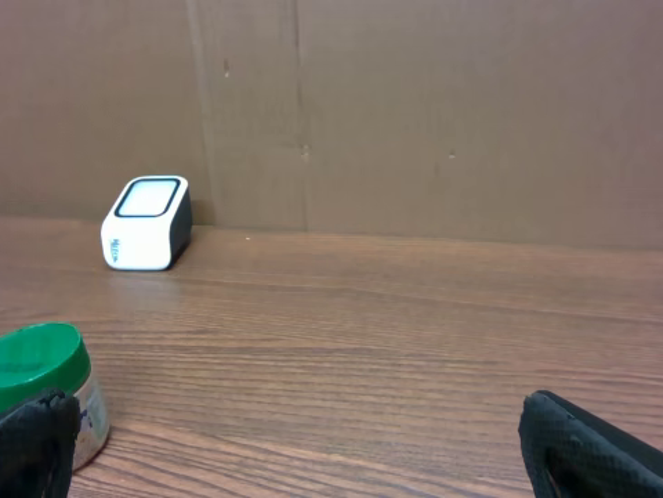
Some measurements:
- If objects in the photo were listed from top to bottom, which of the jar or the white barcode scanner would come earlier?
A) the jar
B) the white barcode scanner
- B
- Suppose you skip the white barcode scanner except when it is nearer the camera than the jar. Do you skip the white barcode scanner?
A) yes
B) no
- A
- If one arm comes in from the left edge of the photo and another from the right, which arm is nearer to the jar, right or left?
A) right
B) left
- B
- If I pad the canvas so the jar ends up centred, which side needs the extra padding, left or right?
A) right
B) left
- B
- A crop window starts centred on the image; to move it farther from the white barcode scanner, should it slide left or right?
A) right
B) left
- A
